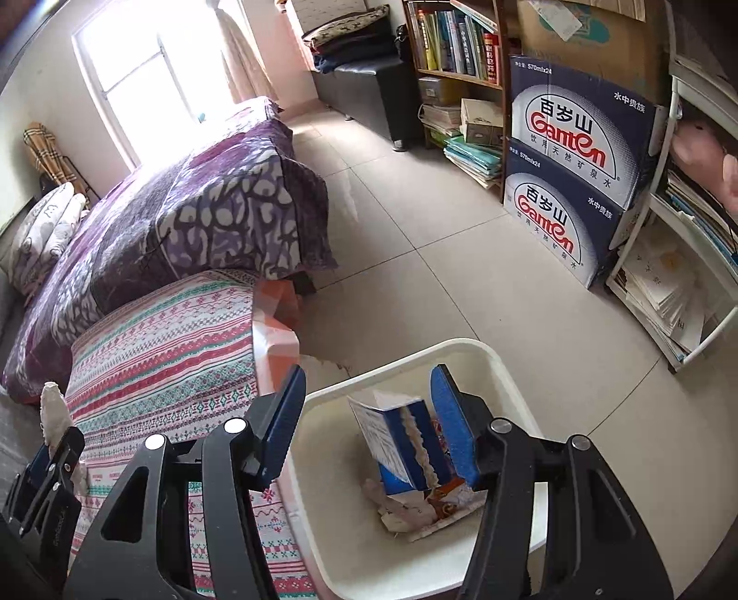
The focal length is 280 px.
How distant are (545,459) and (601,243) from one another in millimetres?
618

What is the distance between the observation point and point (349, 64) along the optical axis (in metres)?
1.115

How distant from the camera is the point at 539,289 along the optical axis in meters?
0.588

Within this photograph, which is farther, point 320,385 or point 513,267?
point 513,267

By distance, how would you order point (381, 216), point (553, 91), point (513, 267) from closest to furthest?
point (553, 91), point (513, 267), point (381, 216)

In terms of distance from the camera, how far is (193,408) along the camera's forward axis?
0.283 m

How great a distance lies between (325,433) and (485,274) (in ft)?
1.722

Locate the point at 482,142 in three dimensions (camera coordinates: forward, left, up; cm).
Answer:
(70.4, -33.7, 47.2)

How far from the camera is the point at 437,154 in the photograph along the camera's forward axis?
1048 mm

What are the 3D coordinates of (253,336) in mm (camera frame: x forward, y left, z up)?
(340, 147, -44)

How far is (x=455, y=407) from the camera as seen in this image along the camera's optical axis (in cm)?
8.7

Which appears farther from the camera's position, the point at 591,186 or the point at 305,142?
the point at 305,142

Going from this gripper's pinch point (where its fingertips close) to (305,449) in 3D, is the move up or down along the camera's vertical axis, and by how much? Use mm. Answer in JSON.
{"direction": "down", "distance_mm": 118}

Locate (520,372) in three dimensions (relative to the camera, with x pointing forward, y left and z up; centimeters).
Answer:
(49.2, -29.6, -13.9)

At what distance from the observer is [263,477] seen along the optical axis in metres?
0.062

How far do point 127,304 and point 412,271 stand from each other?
2.244 ft

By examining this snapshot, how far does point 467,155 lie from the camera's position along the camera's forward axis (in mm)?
763

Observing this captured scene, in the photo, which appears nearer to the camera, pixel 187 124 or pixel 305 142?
pixel 305 142

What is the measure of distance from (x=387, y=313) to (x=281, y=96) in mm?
2253

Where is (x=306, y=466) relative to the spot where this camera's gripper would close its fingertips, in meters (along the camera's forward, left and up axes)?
(0.122, 0.065, -0.132)

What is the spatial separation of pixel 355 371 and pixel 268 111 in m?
0.981

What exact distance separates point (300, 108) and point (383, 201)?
178.5cm

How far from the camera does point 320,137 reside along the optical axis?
1.463m

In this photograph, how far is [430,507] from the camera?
34.4 centimetres

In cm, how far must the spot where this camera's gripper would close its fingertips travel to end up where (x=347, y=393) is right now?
15.8

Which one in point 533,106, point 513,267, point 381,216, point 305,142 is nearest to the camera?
point 533,106

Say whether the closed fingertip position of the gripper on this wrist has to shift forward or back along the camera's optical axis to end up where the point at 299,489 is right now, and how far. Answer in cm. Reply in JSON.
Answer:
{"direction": "forward", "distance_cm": 8.6}
